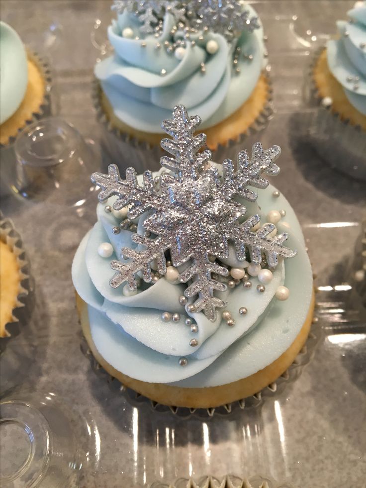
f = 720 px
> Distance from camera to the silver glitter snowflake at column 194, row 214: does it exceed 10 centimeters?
Yes
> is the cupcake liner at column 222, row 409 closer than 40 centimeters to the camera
Yes
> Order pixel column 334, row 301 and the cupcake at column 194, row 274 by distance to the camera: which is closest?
Pretty sure it's the cupcake at column 194, row 274.
